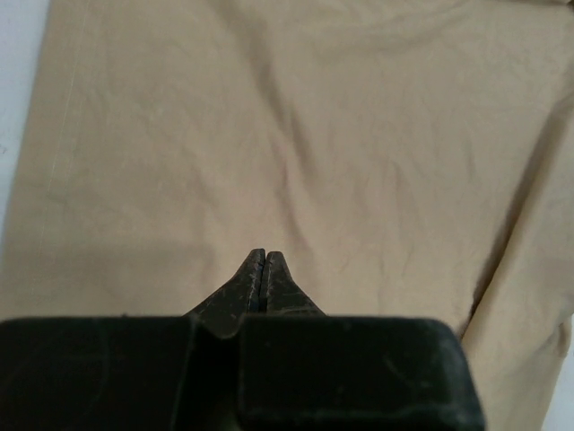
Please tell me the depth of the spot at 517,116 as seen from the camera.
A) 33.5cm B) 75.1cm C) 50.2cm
A
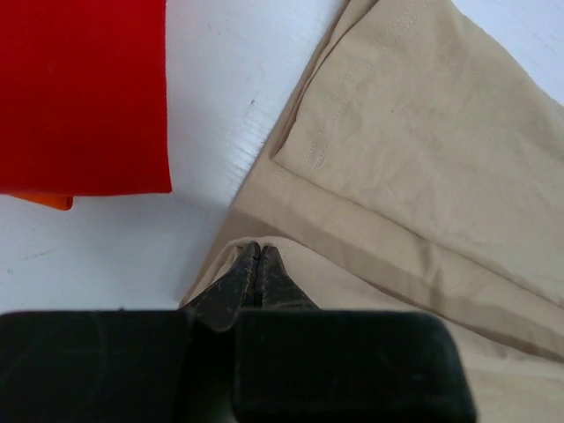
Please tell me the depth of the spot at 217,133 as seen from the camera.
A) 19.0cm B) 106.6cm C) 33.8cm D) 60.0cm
A
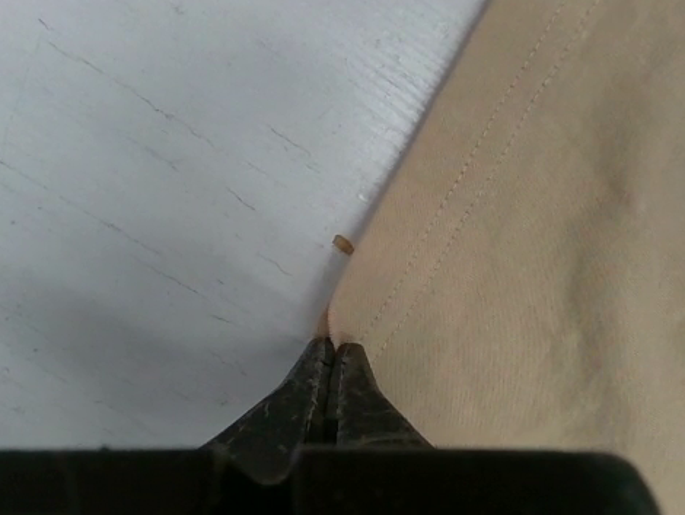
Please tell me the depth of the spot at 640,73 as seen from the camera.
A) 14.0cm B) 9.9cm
A
